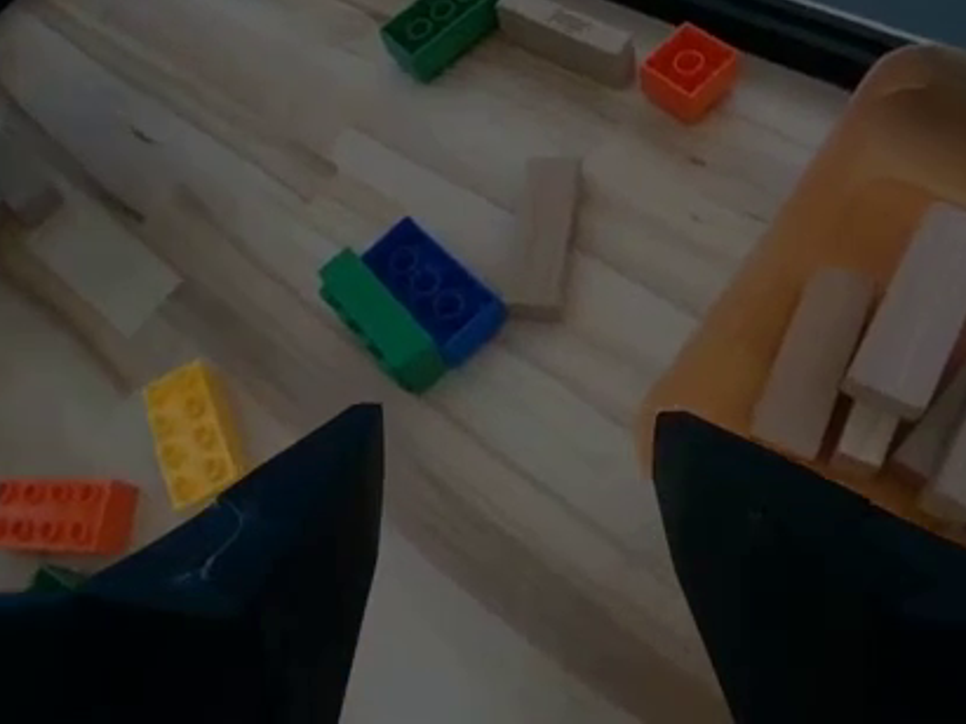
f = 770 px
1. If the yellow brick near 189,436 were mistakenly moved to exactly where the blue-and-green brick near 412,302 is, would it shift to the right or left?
Right.
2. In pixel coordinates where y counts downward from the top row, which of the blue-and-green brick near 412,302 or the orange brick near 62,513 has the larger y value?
The orange brick.
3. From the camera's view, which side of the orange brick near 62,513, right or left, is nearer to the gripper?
Right.
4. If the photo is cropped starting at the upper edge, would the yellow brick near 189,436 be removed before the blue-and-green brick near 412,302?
No.
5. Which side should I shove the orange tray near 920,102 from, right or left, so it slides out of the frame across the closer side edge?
Left.
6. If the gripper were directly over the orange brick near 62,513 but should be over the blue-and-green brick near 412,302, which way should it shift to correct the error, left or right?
Right.
